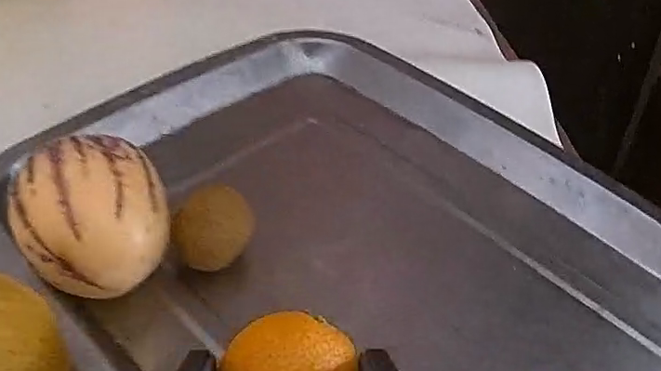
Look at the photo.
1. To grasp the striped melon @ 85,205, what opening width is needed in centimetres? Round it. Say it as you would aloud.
five centimetres
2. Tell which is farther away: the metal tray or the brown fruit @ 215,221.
the metal tray
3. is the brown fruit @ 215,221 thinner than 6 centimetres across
yes
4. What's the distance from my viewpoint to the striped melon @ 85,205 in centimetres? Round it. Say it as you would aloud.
twenty centimetres
